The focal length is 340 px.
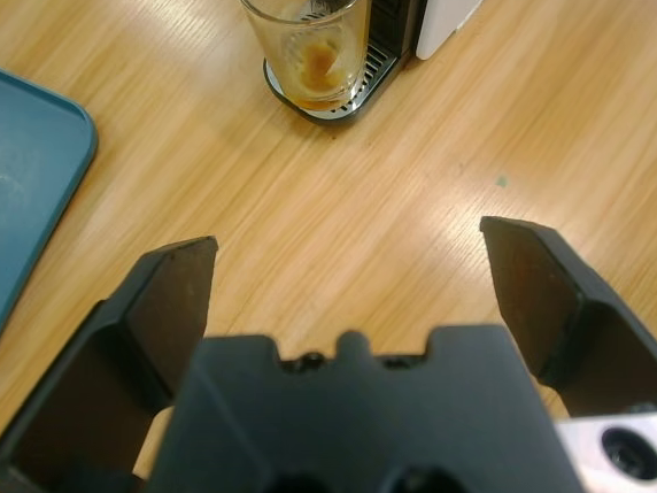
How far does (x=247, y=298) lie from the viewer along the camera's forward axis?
259 mm

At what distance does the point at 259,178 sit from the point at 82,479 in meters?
0.236

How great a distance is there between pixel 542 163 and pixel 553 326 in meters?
0.229

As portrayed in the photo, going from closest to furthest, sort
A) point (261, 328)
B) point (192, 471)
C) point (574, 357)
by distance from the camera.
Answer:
1. point (192, 471)
2. point (574, 357)
3. point (261, 328)

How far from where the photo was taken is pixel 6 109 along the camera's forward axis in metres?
0.295

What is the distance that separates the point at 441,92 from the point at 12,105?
0.356 metres

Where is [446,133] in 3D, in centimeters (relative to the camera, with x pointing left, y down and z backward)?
(-9.3, -8.8, -26.8)

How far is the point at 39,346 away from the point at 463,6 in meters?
0.409

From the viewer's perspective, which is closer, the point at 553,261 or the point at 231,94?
the point at 553,261

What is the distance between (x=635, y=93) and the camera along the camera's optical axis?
26.2 centimetres

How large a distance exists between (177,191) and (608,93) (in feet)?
1.150

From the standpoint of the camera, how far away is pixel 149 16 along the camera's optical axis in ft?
0.990

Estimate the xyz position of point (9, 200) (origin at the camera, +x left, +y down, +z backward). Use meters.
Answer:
(0.256, -0.037, -0.282)

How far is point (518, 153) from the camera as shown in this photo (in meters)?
0.262

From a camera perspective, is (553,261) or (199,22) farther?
(199,22)

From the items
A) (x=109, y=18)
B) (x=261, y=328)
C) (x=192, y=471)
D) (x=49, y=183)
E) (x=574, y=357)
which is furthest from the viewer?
(x=109, y=18)

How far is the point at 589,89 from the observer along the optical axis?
26.5cm

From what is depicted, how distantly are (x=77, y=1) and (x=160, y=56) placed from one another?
3.95 inches

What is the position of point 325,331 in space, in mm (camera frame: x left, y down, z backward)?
(2, 63, -251)

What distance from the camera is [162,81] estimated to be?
29.2 cm

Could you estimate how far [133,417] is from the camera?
78 millimetres

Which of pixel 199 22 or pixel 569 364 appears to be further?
pixel 199 22

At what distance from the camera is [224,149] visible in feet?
0.915
